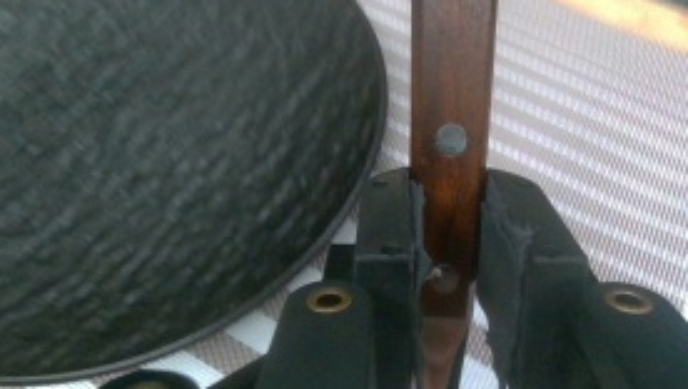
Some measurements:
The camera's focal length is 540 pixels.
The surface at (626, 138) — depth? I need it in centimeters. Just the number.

21.9

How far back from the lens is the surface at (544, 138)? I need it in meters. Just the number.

0.220

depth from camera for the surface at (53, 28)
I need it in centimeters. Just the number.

24.3

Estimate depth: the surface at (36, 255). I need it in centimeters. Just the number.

19.1

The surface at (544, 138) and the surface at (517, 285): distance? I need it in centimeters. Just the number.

16.2

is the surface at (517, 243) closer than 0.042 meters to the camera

no

